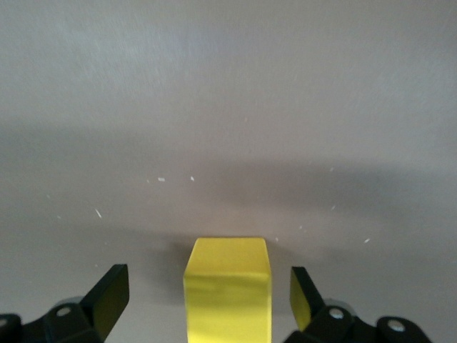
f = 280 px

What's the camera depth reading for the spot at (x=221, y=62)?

It's about 18 centimeters away.

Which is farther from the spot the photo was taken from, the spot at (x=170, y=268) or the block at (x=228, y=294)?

My answer is the spot at (x=170, y=268).

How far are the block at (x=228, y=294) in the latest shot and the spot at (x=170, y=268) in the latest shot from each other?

That's roughly 7 centimeters.

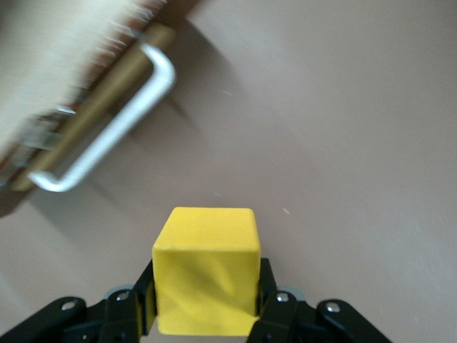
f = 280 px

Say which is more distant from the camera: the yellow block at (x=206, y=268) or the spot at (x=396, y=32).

Farther: the spot at (x=396, y=32)

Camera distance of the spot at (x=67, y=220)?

Looks like 42 centimeters.

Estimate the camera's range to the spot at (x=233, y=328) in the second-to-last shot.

Looks like 16 centimeters.

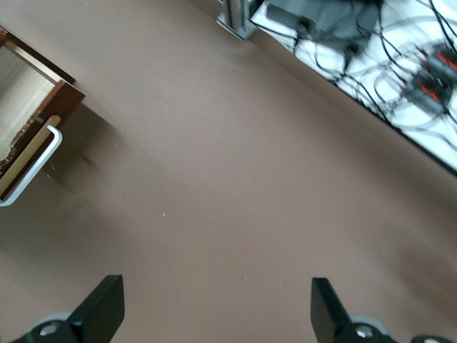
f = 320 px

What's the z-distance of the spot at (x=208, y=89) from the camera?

About 72 centimeters.

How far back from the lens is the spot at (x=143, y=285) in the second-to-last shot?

Maybe 13 centimeters.

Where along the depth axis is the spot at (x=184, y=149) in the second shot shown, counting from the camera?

The spot at (x=184, y=149) in the second shot shown sits about 40 centimeters away.

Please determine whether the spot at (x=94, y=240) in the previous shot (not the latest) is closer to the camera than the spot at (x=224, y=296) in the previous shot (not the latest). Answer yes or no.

No.

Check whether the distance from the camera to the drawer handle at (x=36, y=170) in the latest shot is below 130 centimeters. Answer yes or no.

Yes.

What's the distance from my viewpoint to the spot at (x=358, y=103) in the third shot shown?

69 centimeters or so.

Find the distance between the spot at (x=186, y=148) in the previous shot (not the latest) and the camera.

Its depth is about 40 centimeters.

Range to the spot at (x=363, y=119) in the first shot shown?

18 centimeters.

